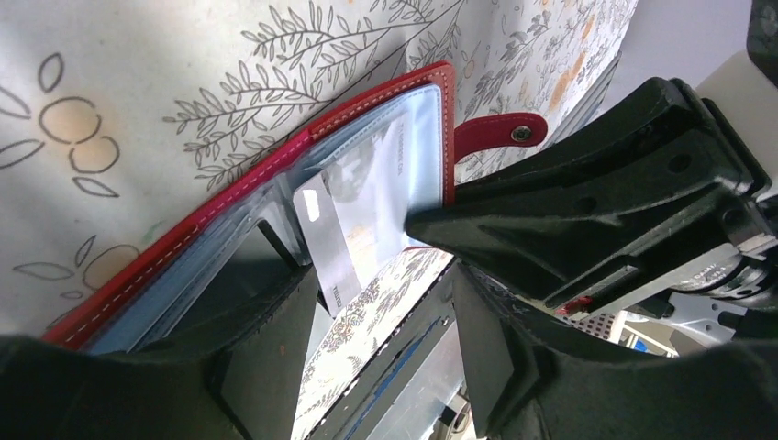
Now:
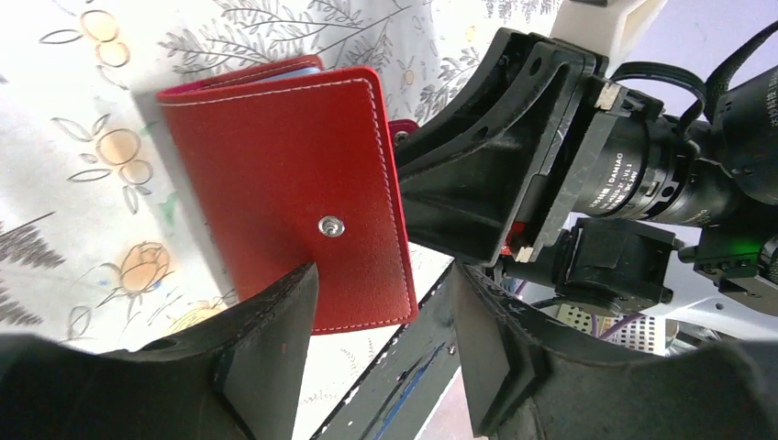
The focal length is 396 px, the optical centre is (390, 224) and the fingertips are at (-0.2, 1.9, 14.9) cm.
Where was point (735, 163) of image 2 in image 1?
out of view
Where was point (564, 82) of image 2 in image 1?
[704, 196]
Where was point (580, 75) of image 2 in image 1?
[726, 194]
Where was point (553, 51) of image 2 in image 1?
[711, 162]
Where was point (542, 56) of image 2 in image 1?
[694, 156]
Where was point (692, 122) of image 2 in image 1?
out of view
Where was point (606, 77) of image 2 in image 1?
[755, 201]
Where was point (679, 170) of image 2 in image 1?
[767, 279]
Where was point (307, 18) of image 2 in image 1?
[366, 26]
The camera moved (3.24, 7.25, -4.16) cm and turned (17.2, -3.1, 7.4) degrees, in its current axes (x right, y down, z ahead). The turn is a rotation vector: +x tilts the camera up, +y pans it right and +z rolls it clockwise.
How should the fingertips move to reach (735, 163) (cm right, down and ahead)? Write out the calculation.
In image 1: out of view, so can't triangulate
Estimated depth ≈ 16.3 cm
Right of the camera ≈ 14.4 cm
Down from the camera ≈ -2.5 cm
From the fingertips = (right, down, depth) − fingertips = (14.4, -2.5, 16.3) − (-0.2, 1.9, 14.9) = (14.6, -4.4, 1.4) cm
Is that point where the fingertips would close? no
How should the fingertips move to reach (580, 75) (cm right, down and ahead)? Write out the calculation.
In image 1: (726, 194)
Lens distortion: small
With the camera's turn undone = (726, 194) rotated by (-17.2, 3.1, -7.4) degrees = (768, 268)
Parallax in y = 268 − 75 = 193 px
Pixels from centre = 268 − 224 = 44 px
Depth = (focal length × move down − pixels from centre × move ahead) ÷ parallax = (396 × 7.25 − 44 × (-4.16)) ÷ 193 = (2871 − (-183.04)) ÷ 193 = 3054.04 ÷ 193 = 15.8 cm
Right of the camera = (x − centre x) × depth ÷ focal length = (580 − 390) × 15.8 ÷ 396 = 7.6 cm
Down from the camera = (y − centre y) × depth ÷ focal length = (75 − 224) × 15.8 ÷ 396 = -5.9 cm
From the fingertips = (right, down, depth) − fingertips = (7.6, -5.9, 15.8) − (-0.2, 1.9, 14.9) = (7.8, -7.8, 0.9) cm
Is that point where the fingertips would close? no
